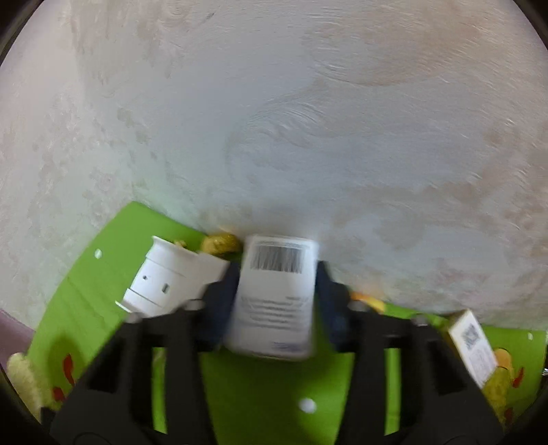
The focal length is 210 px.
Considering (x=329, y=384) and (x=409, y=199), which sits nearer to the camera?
(x=409, y=199)

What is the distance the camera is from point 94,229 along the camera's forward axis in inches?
6.66

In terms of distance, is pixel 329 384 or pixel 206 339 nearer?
pixel 206 339

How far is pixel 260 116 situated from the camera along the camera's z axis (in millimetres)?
67

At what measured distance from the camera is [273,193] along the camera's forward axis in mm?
93

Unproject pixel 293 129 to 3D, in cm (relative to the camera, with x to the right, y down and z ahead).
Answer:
(0.6, -2.9, 6.6)

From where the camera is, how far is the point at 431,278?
3.44 inches

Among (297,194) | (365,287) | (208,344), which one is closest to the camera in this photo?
(208,344)

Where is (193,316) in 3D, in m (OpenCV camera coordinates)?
(-0.031, 0.038, 0.068)

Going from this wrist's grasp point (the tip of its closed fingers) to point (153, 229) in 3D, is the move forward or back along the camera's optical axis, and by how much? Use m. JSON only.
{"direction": "forward", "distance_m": 0.042}

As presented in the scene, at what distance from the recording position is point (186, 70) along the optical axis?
61mm

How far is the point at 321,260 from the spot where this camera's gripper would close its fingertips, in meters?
0.03

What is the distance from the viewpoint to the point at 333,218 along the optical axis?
9.0cm

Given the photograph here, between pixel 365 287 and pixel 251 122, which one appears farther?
pixel 365 287

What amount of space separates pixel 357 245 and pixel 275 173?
0.171 ft

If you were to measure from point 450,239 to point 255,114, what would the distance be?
93 mm

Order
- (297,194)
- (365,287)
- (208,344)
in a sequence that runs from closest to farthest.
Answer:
(208,344), (297,194), (365,287)

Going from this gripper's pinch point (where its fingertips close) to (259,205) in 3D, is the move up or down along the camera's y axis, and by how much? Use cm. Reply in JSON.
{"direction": "up", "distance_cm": 4.2}

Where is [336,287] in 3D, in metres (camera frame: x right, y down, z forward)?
(0.028, 0.032, 0.089)

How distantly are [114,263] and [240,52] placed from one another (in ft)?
0.61

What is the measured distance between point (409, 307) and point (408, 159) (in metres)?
0.12

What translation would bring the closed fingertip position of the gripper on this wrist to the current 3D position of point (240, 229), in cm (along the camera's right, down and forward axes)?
(-2.3, -2.9, 0.2)

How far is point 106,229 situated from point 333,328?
0.23m

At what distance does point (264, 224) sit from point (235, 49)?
86 millimetres

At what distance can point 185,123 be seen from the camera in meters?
0.08

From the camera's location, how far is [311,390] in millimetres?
95

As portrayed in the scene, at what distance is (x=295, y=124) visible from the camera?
0.06m
